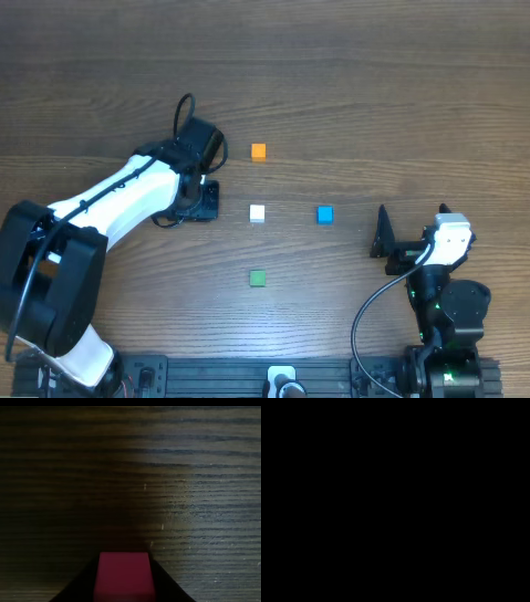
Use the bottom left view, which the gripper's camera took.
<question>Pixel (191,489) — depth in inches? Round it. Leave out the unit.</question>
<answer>3</answer>
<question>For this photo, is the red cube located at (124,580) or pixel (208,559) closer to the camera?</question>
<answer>red cube located at (124,580)</answer>
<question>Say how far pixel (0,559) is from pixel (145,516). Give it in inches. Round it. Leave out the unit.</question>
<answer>3</answer>
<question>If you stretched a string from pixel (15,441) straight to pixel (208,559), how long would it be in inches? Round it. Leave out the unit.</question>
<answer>4</answer>
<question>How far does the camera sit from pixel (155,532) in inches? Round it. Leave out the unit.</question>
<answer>4</answer>
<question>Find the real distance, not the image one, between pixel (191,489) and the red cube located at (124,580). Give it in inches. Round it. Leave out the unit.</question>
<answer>2</answer>
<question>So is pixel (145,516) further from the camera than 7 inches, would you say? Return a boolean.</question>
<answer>False</answer>
